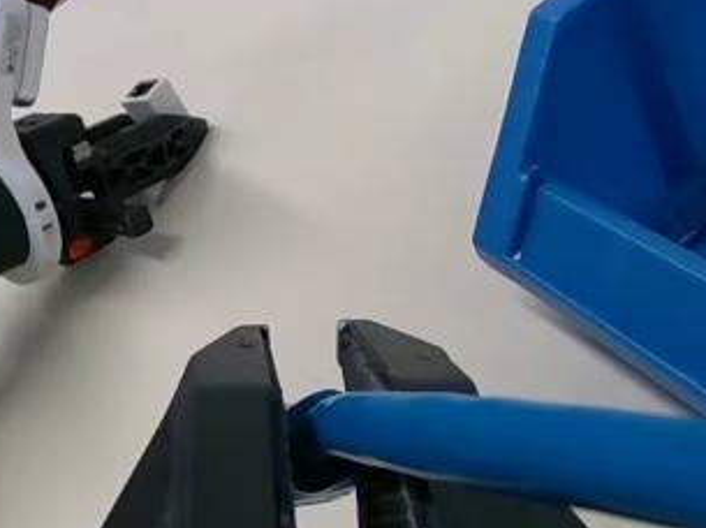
Input: How far from the camera would you say the surface at (93,156) is? Tell me briefly.
Output: Looks like 37.0 cm.
Input: How far is the surface at (545,26) to the surface at (232,496)? Tell me briefly.
Output: Close to 17.4 cm.
Input: what is the distance from camera to the surface at (424,195) minus the distance to the surface at (545,26)
Tell me briefly.
Output: Approximately 11.5 cm.
Input: Please determine whether the surface at (586,160) is closer to the camera than the surface at (91,418). True or false?
Output: true
